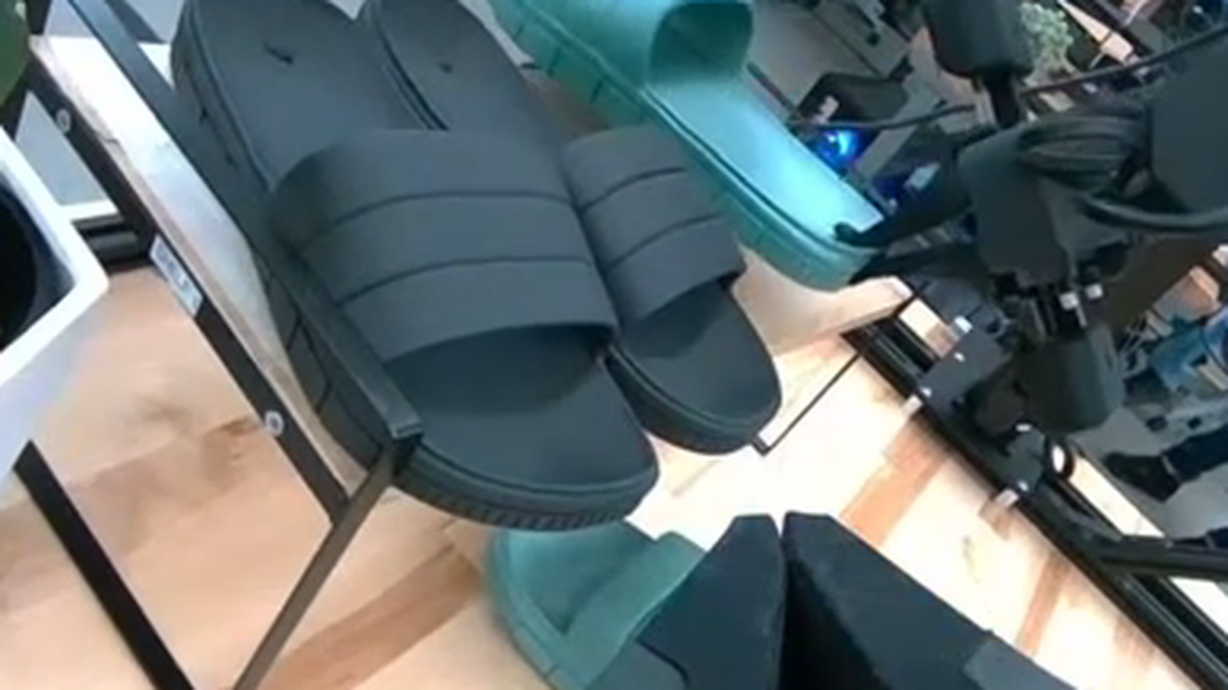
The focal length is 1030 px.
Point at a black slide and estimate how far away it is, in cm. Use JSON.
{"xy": [394, 210], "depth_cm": 29.1}
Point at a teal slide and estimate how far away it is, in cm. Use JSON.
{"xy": [628, 23], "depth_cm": 45.7}
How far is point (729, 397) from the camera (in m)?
0.383
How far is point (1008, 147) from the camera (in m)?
0.369
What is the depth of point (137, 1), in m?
2.027
